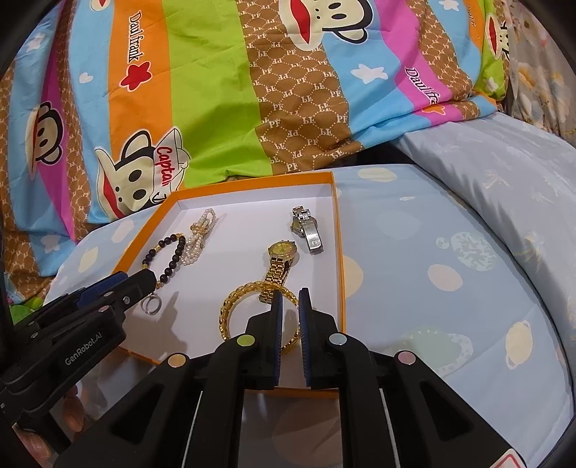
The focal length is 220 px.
depth at pixel 363,229: 198mm
estimated depth of pixel 162,265: 207mm
pixel 256,273 or pixel 296,431 nearer camera: pixel 296,431
